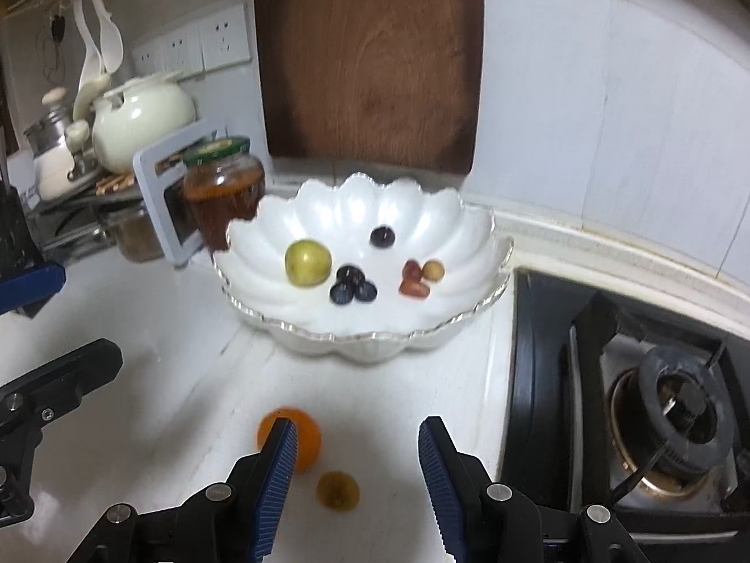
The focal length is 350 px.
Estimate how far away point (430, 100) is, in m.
0.311
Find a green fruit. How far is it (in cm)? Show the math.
Pixel: (306, 259)
Endpoints: (284, 263), (331, 263)
Size in the image = 331 - 284 = 47 px
Real size ≈ 4.7 cm
Distance from the camera = focal length * real size / size in the image = 350 * 4.7 / 47 = 35.0 cm
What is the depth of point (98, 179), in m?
0.391
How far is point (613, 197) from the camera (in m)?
0.325
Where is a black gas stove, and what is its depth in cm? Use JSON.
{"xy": [647, 413], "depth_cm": 18.4}
